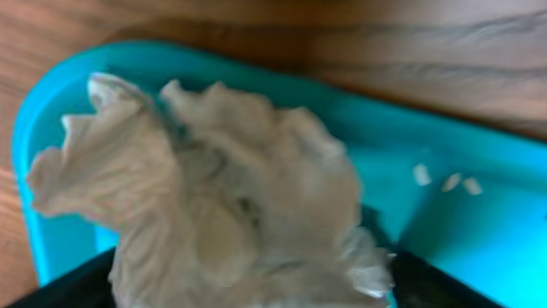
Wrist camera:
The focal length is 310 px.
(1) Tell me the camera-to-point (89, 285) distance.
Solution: 7.2 centimetres, roughly.
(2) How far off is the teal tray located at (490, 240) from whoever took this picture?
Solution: About 8.9 centimetres.
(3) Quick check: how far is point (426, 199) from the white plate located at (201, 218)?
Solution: I can't find the white plate in this picture.
